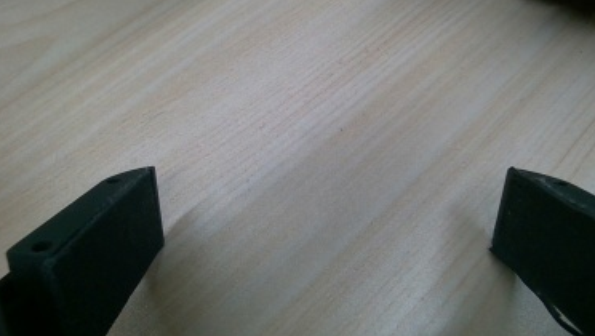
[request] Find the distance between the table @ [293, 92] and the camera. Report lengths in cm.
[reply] The table @ [293, 92] sits 12.1 cm from the camera.
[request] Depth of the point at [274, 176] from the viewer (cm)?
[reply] The photo places the point at [274, 176] at a depth of 10.8 cm.
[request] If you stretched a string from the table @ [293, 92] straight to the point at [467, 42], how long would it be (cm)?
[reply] The segment joining the table @ [293, 92] and the point at [467, 42] has a length of 7.0 cm.
